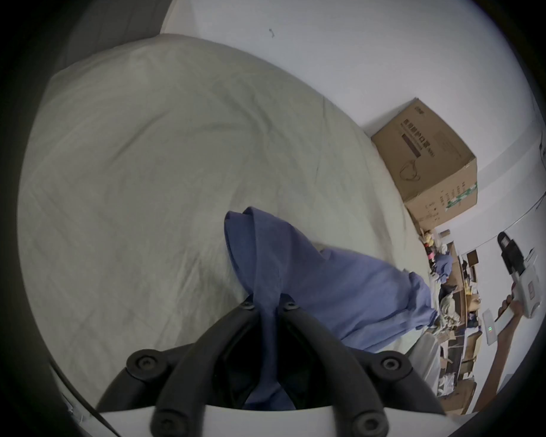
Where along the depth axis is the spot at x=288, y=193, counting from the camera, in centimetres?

23.0 cm

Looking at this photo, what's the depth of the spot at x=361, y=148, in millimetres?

610 mm

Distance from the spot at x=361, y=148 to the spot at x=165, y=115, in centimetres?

69.7 cm

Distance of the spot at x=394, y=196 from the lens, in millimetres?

612 mm

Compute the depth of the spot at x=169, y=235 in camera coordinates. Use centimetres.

12.8 cm

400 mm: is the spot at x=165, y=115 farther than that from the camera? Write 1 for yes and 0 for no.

0

